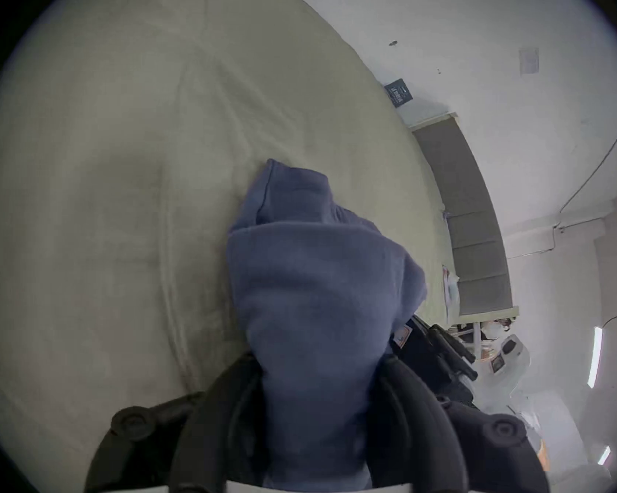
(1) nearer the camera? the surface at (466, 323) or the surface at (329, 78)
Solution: surface at (329, 78)
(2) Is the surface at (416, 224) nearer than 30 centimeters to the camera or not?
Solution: No.
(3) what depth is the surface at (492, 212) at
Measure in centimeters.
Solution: 74.5
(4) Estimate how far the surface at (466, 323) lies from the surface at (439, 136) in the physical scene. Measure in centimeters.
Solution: 104.5
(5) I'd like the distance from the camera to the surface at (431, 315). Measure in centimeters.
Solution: 42.6
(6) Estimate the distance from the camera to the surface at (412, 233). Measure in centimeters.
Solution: 38.7
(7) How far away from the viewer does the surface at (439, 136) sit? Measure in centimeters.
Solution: 96.3
